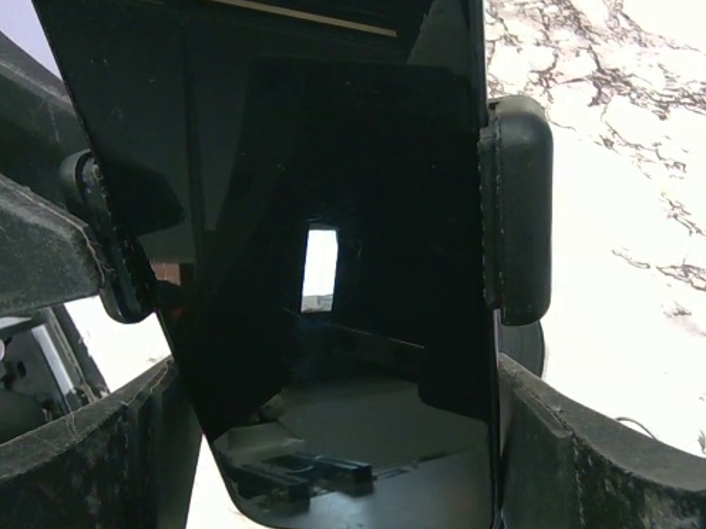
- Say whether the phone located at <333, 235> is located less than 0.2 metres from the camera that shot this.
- yes
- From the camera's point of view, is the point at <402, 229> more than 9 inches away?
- no
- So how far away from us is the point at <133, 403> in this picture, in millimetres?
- 105 millimetres
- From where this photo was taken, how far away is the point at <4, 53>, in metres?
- 0.133 metres
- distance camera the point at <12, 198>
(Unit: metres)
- 0.095 metres
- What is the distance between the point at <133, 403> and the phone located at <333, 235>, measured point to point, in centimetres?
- 5.0 centimetres
